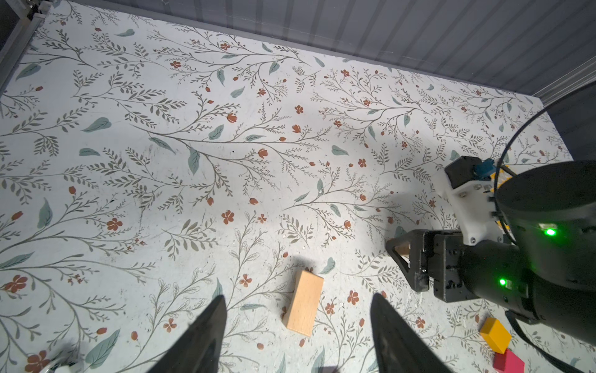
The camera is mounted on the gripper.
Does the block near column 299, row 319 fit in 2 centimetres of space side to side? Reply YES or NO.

NO

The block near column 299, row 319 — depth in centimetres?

23.5 centimetres from the camera.

